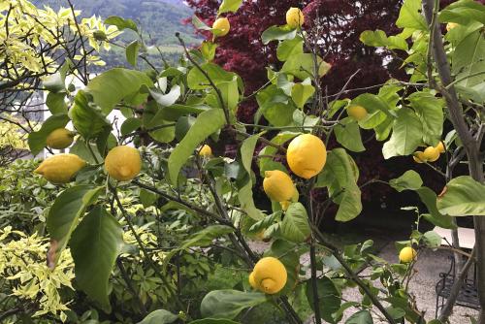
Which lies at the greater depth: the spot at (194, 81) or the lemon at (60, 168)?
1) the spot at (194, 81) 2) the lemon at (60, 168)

1)

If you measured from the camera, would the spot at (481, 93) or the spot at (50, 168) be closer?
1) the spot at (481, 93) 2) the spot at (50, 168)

2)

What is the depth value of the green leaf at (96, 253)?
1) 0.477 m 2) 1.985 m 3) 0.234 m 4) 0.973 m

4)

